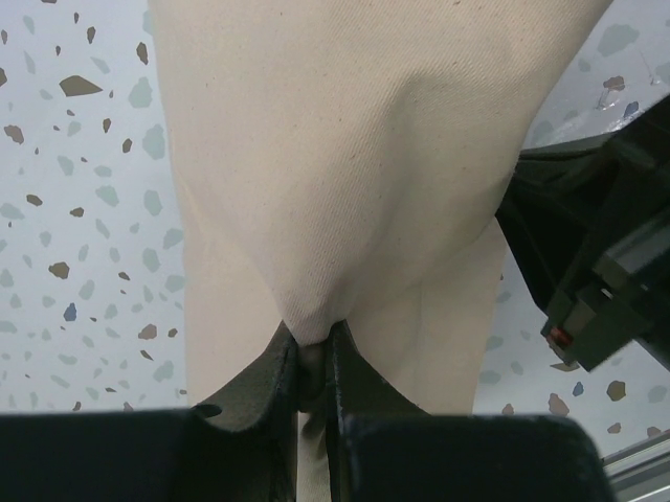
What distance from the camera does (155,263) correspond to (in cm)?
31.4

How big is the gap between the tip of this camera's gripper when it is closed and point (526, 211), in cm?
9.4

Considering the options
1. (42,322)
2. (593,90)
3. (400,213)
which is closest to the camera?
(400,213)

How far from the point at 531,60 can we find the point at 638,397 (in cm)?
28.3

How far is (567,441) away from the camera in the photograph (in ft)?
0.109

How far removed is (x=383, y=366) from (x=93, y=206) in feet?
0.884

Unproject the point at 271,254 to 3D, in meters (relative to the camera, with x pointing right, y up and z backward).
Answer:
(-0.019, 0.000, -0.113)

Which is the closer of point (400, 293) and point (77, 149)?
point (400, 293)

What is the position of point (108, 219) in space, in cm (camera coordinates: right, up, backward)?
(-17.9, 2.7, -31.1)

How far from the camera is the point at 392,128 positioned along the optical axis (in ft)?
0.322

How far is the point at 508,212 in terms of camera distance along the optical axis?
0.182 metres

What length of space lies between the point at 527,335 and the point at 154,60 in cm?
31.3

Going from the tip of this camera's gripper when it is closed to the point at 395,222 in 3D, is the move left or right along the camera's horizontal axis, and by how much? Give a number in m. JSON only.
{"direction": "right", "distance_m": 0.024}

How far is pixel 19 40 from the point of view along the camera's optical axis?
0.282 meters

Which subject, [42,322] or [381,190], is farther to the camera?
[42,322]

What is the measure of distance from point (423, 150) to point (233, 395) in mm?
75

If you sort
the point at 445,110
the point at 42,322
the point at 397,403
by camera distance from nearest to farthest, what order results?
the point at 397,403 < the point at 445,110 < the point at 42,322

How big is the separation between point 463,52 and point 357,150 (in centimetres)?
3.3

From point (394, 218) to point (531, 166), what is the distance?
6.8cm

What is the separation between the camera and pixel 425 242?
135 mm

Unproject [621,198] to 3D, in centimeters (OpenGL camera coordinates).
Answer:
(6.5, 1.3, -9.4)

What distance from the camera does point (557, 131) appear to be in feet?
0.790

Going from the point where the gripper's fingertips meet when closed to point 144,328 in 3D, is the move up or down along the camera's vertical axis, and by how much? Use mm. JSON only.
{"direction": "down", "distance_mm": 37}

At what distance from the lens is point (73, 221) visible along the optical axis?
0.316 metres

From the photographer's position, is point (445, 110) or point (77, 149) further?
point (77, 149)

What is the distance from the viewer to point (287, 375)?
9.2 cm

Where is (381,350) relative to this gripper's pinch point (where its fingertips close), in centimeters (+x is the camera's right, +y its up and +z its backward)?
(2.3, -1.2, -0.5)
